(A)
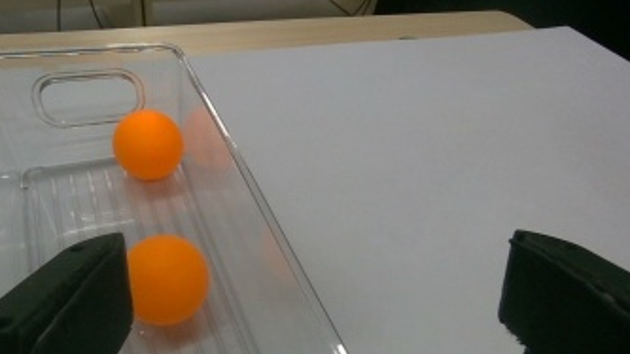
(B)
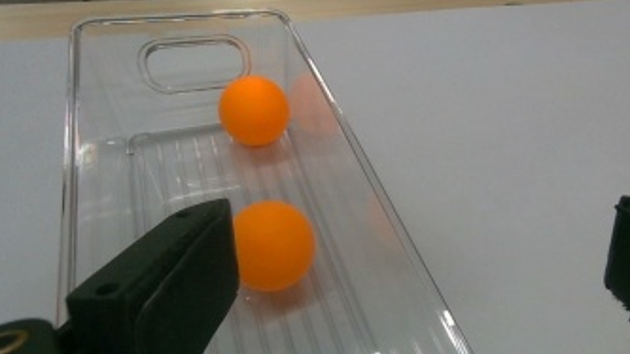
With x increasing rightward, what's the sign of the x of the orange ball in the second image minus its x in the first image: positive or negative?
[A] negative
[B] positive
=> B
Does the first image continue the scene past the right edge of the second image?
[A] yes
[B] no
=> A
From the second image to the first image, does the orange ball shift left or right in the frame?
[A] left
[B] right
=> A
